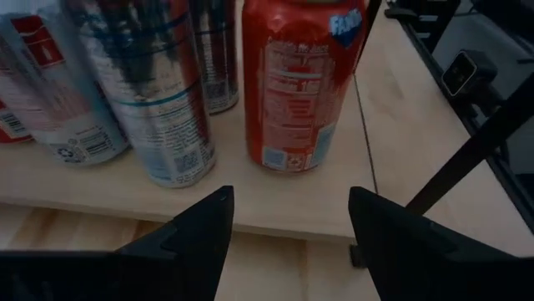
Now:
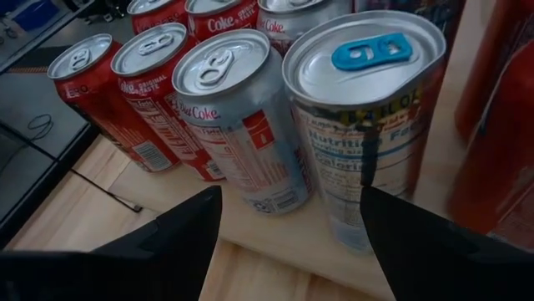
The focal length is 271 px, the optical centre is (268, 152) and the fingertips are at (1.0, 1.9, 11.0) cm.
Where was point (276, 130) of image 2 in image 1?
[65, 49]
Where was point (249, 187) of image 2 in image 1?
[45, 123]
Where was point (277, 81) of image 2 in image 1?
out of view
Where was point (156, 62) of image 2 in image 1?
out of view
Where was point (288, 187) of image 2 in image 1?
[95, 126]
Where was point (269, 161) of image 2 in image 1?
[61, 84]
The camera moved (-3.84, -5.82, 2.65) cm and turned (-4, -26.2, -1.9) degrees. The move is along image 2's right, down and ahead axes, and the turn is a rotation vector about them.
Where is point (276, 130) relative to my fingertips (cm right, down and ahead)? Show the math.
In image 1: (65, 49)
Lens distortion: small
With the camera's turn undone = (65, 49) rotated by (4, 26.2, 1.9) degrees = (217, 44)
Shift in y = 44 − 130 = -86 px
Pixels from centre = 44 − 152 = -108 px
Depth = (focal length × move down − pixels from centre × move ahead) / shift = (271 × (-5.82) − (-108) × 2.65) / (-86) = (-1577.22 − (-286.2)) / (-86) = -1291.02 / (-86) = 15.0 cm
Right of the camera = (x − centre x) × depth / focal length = (276 − 268) × 15.0 / 271 = 0.4 cm
Down from the camera = (y − centre y) × depth / focal length = (130 − 152) × 15.0 / 271 = -1.2 cm
From the fingertips = (right, down, depth) − fingertips = (0.4, -1.2, 15.0) − (1.0, 1.9, 11.0) = (-0.6, -3.1, 4.0) cm
Between the fingers? no
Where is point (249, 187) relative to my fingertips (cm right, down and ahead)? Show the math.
In image 1: (45, 123)
Lens distortion: small
With the camera's turn undone = (45, 123) rotated by (4, 26.2, 1.9) degrees = (204, 107)
Shift in y = 107 − 187 = -80 px
Pixels from centre = 107 − 152 = -45 px
Depth = (focal length × move down − pixels from centre × move ahead) / shift = (271 × (-5.82) − (-45) × 2.65) / (-80) = (-1577.22 − (-119.25)) / (-80) = -1457.97 / (-80) = 18.2 cm
Right of the camera = (x − centre x) × depth / focal length = (249 − 268) × 18.2 / 271 = -1.3 cm
Down from the camera = (y − centre y) × depth / focal length = (187 − 152) × 18.2 / 271 = 2.4 cm
From the fingertips = (right, down, depth) − fingertips = (-1.3, 2.4, 18.2) − (1.0, 1.9, 11.0) = (-2.3, 0.5, 7.2) cm
Between the fingers? no
